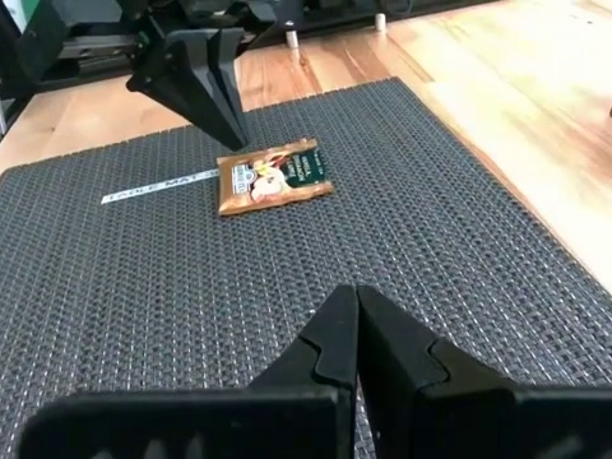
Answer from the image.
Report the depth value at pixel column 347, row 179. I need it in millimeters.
292
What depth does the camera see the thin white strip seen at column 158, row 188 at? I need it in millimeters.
318
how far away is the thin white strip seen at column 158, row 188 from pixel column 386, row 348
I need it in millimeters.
282
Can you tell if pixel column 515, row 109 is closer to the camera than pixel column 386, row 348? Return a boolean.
false
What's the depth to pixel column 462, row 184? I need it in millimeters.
270
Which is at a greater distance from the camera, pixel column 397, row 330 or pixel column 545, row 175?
pixel column 545, row 175
